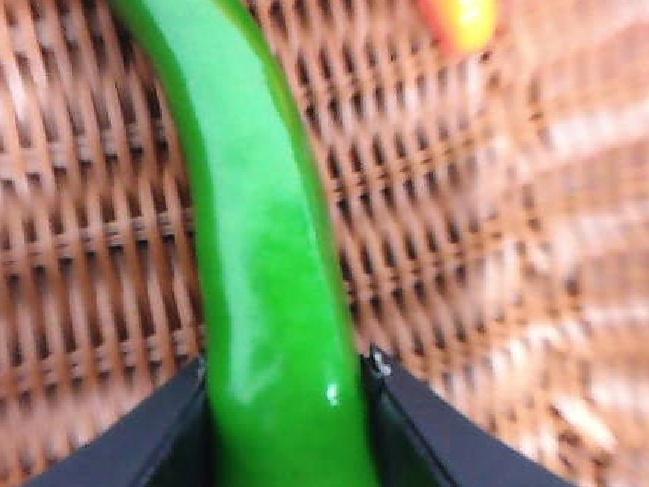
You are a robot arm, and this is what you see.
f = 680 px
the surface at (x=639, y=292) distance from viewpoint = 0.15 meters
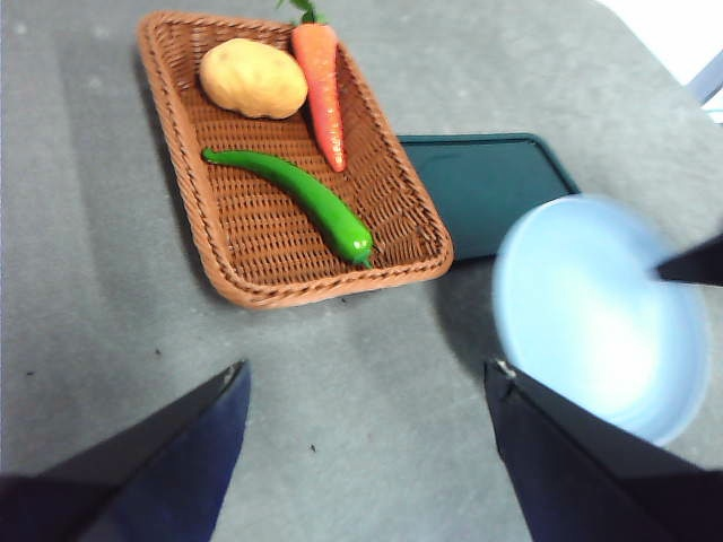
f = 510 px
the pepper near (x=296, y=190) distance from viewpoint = 0.42 meters
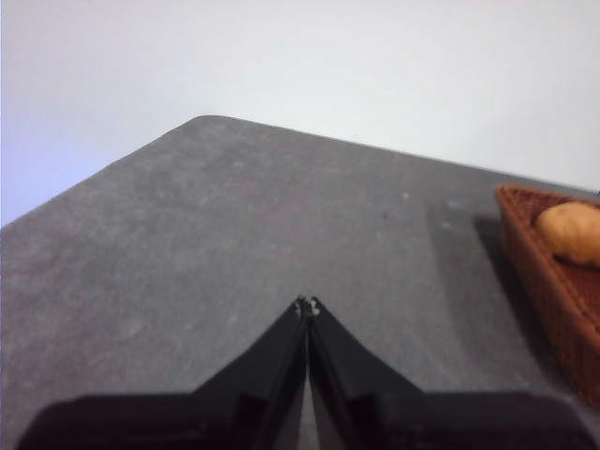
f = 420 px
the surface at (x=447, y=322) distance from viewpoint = 0.35 meters
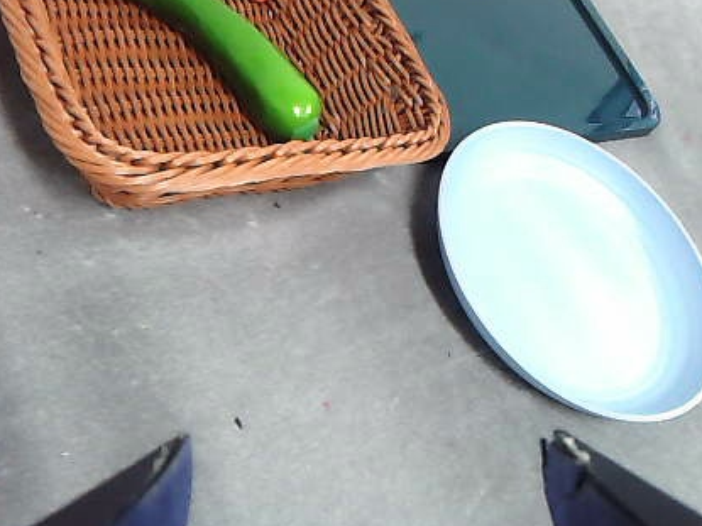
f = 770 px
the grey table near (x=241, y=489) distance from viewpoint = 0.31 meters
